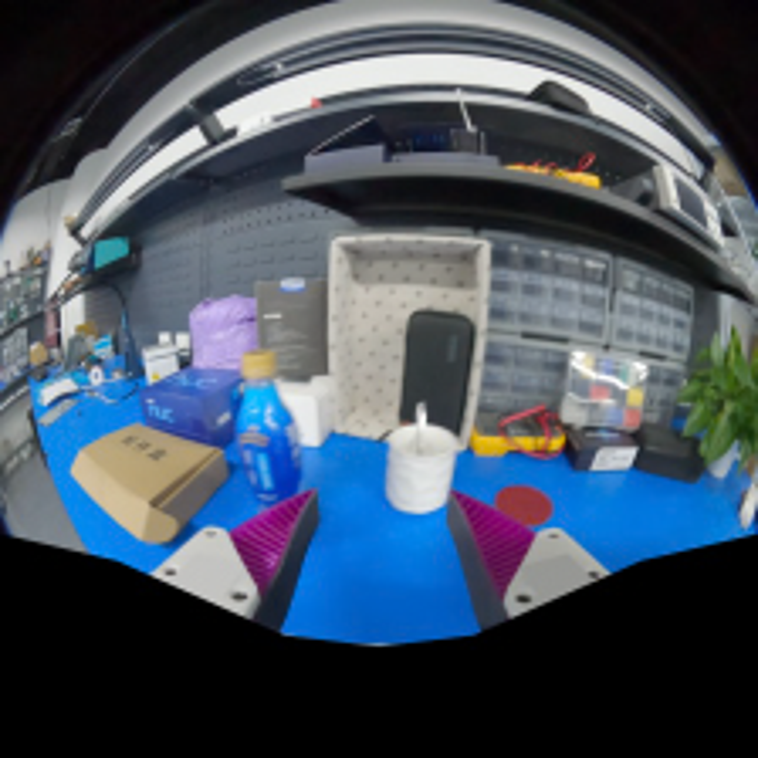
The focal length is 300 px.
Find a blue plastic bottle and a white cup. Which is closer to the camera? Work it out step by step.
Blue plastic bottle: pixel (265, 431), depth ≈ 23.2 cm
White cup: pixel (421, 458), depth ≈ 31.6 cm
Comparison: 23.2 < 31.6
Answer: blue plastic bottle
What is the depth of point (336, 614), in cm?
20.2
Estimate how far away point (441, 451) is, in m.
0.372
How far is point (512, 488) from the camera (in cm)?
38.3
